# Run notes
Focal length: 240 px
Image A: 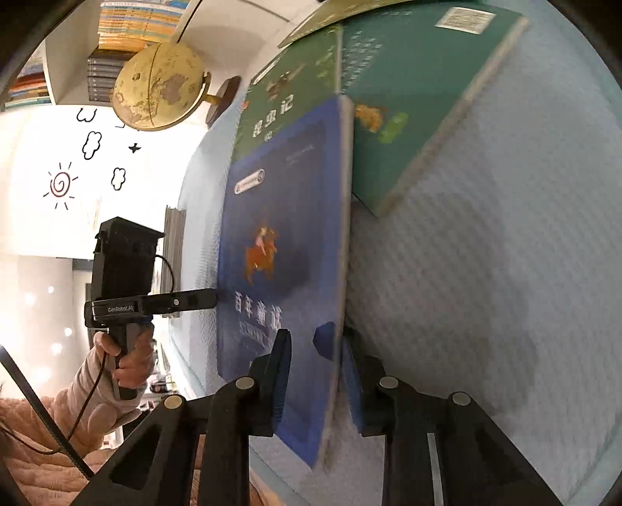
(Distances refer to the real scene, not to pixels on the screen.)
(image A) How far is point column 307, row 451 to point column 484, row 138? 197 mm
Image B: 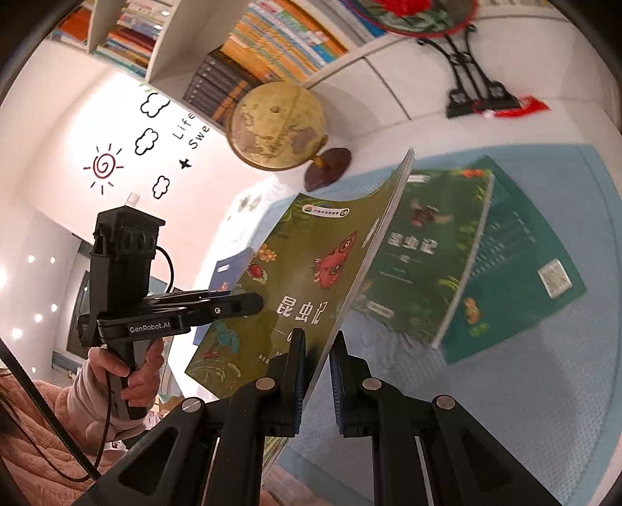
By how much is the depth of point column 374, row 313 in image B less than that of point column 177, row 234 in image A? 147 mm
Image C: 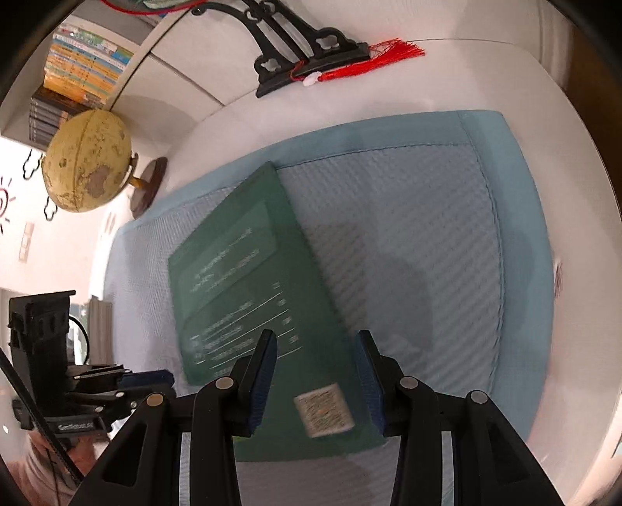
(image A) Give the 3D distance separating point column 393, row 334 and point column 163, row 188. 1889 mm
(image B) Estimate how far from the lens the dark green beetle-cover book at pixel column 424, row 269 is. 256 mm
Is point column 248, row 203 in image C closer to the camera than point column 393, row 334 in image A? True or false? false
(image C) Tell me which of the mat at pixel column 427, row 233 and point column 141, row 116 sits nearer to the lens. the mat at pixel column 427, row 233
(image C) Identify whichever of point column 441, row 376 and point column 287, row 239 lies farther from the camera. point column 287, row 239
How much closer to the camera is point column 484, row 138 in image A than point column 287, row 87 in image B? 275 mm
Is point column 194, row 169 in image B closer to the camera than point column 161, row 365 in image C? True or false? false
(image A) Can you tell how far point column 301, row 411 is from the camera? 129 mm
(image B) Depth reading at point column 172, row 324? 142 mm
